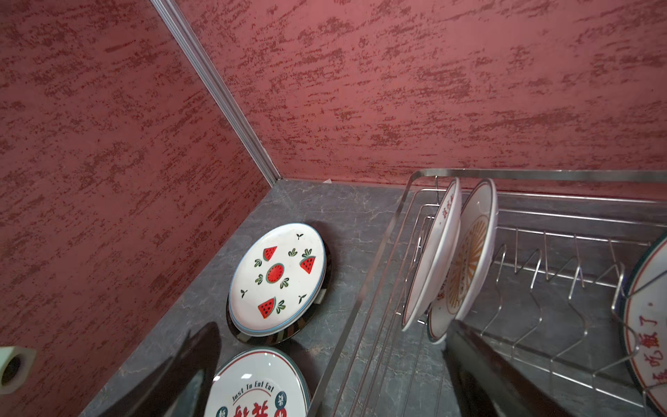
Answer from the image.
If an object sitting exactly at the photo's centre swapped places with the dish rack at pixel (x=570, y=242), which way would the dish rack at pixel (x=570, y=242) move, right or left?
=> Left
When adding a border on one side to centre the dish rack at pixel (x=570, y=242), which side is left without a border, right or left?
=> Left
